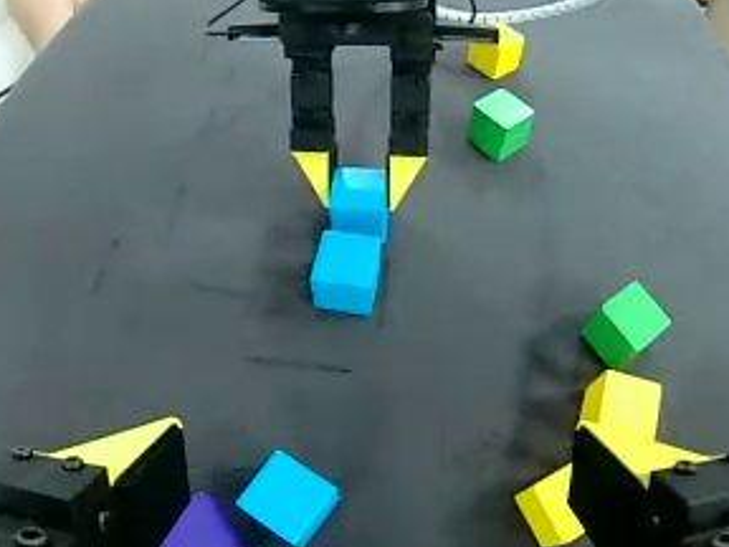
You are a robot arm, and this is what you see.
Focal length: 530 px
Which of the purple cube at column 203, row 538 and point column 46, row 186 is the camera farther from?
point column 46, row 186
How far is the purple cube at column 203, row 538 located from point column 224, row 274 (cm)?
15
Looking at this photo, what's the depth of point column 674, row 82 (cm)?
39
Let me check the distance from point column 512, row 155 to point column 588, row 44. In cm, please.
18
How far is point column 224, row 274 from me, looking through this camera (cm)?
29
